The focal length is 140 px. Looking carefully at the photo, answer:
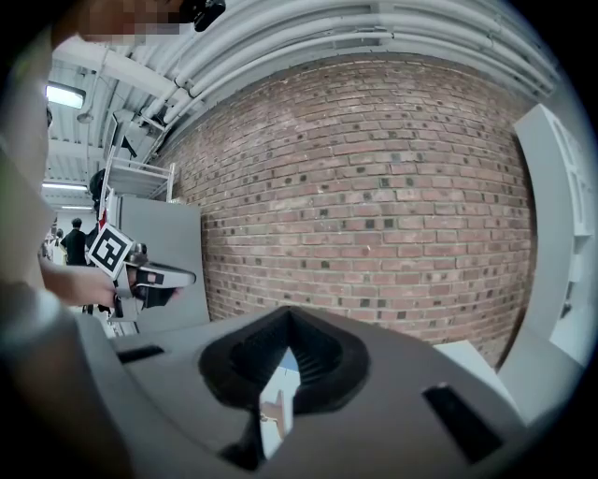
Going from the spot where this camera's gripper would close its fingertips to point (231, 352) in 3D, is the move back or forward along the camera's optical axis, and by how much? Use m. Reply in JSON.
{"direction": "back", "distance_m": 0.056}

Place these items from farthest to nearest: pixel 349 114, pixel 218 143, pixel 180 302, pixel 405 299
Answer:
pixel 218 143 > pixel 180 302 > pixel 349 114 > pixel 405 299

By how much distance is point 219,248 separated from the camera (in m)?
0.87

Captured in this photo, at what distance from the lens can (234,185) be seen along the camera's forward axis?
80.6cm

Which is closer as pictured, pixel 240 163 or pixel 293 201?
pixel 293 201

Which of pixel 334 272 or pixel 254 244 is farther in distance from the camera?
pixel 254 244

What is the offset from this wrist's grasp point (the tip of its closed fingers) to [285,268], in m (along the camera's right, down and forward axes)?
(-0.040, 0.097, 0.596)

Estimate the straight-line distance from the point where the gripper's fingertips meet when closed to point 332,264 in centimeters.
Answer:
54.6

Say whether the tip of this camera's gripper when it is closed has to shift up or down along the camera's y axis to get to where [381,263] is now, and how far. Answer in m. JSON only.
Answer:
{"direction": "down", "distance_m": 0.054}

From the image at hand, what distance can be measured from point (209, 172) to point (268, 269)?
2.700ft

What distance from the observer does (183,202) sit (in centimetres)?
83.4

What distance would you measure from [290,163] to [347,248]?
0.50 metres

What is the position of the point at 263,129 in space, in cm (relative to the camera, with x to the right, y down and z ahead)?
(-19.2, -65.8, 72.3)

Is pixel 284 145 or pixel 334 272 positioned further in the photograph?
pixel 284 145

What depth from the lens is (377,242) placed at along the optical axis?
21.55 inches

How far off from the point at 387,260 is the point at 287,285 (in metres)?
0.48

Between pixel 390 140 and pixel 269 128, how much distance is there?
2.139ft

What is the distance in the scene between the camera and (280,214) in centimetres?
70.0

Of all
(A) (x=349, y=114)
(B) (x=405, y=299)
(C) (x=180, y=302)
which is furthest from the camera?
(C) (x=180, y=302)

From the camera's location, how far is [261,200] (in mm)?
738

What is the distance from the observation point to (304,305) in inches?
26.50

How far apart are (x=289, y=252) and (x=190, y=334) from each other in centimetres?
63.7

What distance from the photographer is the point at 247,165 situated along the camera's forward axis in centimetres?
76.6

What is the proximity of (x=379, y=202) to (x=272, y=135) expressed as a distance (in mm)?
677

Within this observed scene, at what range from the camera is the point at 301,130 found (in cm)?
64.2

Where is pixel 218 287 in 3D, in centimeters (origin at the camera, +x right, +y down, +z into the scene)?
(-53.6, 34.6, 89.3)

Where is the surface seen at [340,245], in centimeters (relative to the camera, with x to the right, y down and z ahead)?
(20.1, 3.2, 60.4)
